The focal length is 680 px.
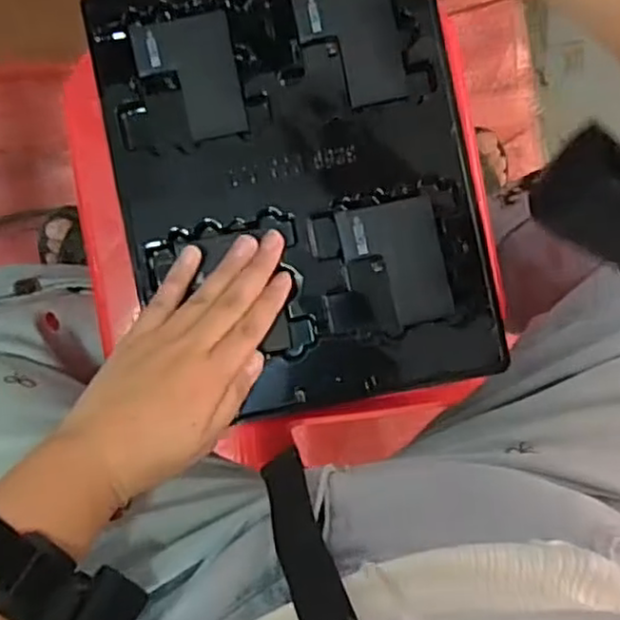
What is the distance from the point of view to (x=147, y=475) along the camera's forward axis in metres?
0.369

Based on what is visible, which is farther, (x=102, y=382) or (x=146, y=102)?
(x=146, y=102)

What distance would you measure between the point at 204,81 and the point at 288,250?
11.9cm

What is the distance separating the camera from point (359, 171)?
42.0cm

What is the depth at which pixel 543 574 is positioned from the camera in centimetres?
30.5

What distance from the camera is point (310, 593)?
290 millimetres

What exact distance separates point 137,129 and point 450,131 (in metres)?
0.195

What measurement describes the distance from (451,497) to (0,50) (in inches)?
33.74

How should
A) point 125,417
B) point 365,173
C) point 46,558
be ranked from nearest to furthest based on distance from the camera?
point 46,558, point 125,417, point 365,173

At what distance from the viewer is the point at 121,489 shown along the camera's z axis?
0.363 metres

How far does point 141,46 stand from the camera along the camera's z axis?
0.426 m

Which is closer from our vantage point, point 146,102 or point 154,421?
point 154,421

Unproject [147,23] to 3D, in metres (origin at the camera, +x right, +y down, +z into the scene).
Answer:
(-0.102, -0.180, 0.426)

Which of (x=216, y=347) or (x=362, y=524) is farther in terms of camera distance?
(x=216, y=347)

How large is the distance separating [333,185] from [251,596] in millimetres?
237

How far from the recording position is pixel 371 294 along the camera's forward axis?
426 mm

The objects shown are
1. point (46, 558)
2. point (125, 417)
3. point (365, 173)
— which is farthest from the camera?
point (365, 173)

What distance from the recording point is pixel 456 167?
0.421 meters

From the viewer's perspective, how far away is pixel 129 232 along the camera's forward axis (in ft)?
1.400

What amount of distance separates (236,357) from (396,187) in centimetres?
14.3

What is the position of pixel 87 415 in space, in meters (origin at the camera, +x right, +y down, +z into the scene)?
(-0.120, 0.057, 0.367)

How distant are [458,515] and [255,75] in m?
0.285

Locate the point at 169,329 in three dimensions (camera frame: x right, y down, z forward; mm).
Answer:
(-81, 11, 392)
